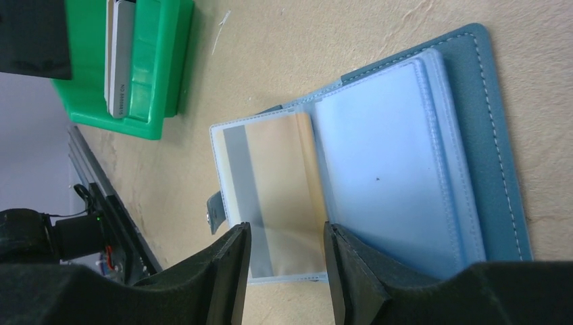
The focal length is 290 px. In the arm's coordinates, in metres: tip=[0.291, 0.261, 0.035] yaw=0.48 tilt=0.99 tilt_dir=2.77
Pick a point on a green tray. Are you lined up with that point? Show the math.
Green tray: pixel (161, 15)
Going straight down, the gripper lands at: (295, 216)
Gap right in the picture ≈ -0.112 m
Gap up in the picture ≈ 0.123 m
Picture right, in the arm's axes = (cos(yaw), sin(yaw)) = (cos(0.48), sin(0.48)) = (0.887, 0.462)
Picture up, in the arm's axes = (-sin(yaw), cos(yaw)) = (-0.462, 0.887)
Move = gap right * picture right + gap up * picture up = -0.112 * (0.887, 0.462) + 0.123 * (-0.462, 0.887) = (-0.156, 0.057) m
New position = tip + move = (0.291, 0.261) + (-0.156, 0.057) = (0.135, 0.318) m
Distance to move = sqrt((-0.156)^2 + 0.057^2) = 0.166 m
Lined up (within 0.02 m)? 0.166 >= 0.02, so no
